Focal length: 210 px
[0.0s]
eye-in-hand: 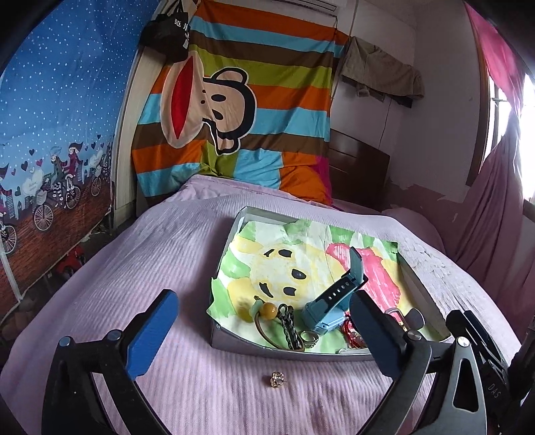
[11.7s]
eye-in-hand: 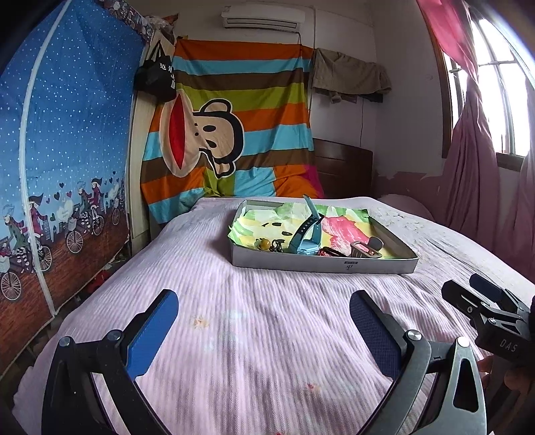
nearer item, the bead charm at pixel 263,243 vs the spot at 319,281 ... spot at 319,281
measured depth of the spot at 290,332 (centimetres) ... 18
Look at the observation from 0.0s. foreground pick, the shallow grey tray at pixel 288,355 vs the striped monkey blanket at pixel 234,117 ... shallow grey tray
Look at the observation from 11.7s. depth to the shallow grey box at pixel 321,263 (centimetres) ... 29
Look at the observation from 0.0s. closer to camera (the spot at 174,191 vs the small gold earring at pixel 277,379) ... small gold earring at pixel 277,379
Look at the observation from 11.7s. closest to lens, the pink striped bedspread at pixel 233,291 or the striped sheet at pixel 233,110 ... pink striped bedspread
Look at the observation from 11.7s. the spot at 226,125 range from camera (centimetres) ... 141
